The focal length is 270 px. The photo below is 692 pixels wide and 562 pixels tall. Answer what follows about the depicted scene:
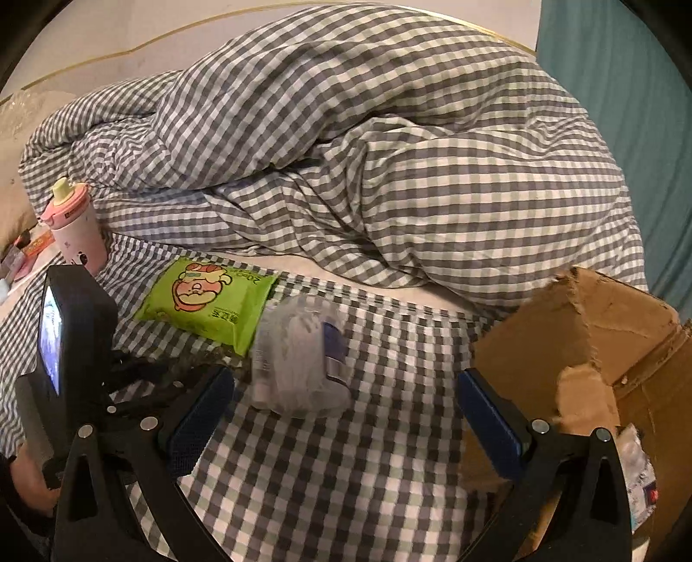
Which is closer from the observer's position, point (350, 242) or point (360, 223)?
point (360, 223)

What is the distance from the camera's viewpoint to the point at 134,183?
269 millimetres

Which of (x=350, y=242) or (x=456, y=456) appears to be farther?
(x=350, y=242)

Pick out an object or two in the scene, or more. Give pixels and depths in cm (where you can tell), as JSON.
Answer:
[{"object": "tub", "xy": [299, 355], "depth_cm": 19.7}, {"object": "checked sheet", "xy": [346, 476], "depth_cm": 16.3}, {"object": "bottle", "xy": [78, 234]}, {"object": "box", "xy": [584, 337]}, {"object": "pack", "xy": [208, 303], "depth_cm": 22.7}, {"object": "rumpled duvet", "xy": [368, 151], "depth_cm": 22.3}]

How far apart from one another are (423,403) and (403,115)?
0.265m

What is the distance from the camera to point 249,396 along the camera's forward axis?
0.206 meters

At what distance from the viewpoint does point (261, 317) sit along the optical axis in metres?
0.258

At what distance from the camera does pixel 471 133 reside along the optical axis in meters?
0.206

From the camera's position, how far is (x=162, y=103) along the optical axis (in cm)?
20.4

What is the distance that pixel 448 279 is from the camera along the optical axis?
260 millimetres

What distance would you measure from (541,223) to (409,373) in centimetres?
19.7

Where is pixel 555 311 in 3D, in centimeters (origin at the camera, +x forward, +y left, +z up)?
(12.4, -12.6, -1.3)

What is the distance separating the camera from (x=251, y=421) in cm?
18.9

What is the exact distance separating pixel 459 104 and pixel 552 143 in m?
0.134

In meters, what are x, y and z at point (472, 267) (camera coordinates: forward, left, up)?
(0.239, -0.122, 0.022)

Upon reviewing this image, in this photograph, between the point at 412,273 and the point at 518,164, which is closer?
the point at 518,164

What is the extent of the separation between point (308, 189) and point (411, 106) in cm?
14.8

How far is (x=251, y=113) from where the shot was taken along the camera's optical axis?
0.209 metres
